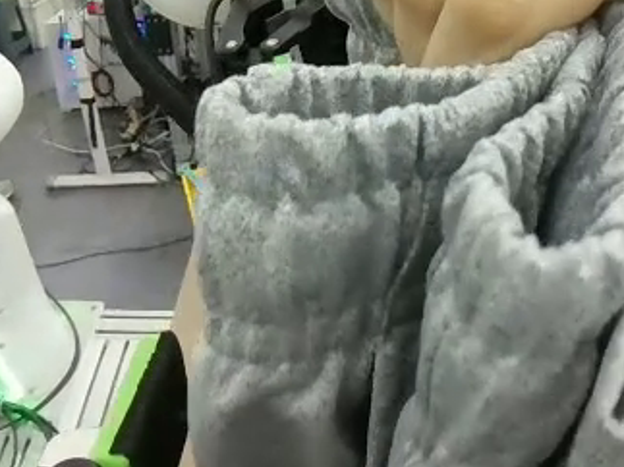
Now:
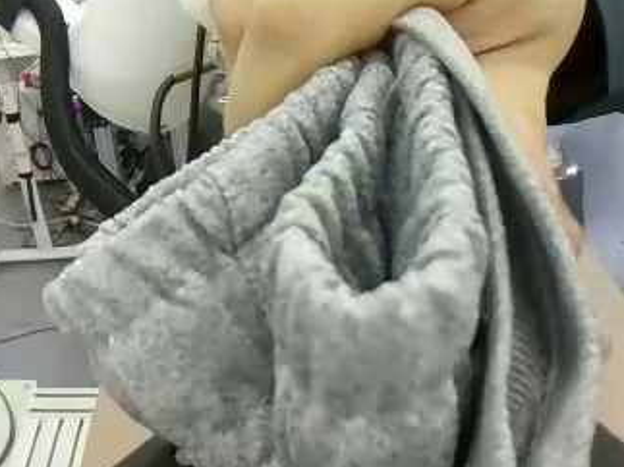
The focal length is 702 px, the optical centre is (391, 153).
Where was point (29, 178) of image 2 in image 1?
[91, 104]
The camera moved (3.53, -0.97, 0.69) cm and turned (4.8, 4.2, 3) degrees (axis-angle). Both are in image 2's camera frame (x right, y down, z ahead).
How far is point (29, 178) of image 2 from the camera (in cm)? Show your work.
Same point in image 1: (91, 104)
Lens distortion: too large to triangulate
Estimated depth ≈ 232.5 cm
